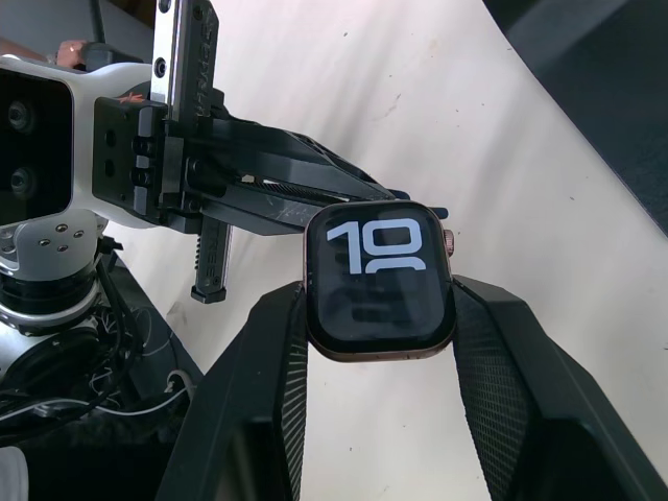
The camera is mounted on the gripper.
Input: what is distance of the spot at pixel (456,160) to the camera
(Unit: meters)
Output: 0.203 m
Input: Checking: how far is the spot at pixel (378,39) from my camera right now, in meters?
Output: 0.265 m
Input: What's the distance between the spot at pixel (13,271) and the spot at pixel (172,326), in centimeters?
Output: 14.8 cm
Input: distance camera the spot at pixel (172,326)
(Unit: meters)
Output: 0.354 m
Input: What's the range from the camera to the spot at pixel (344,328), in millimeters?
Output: 90 mm
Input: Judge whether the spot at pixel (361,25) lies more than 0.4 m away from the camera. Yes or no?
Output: No
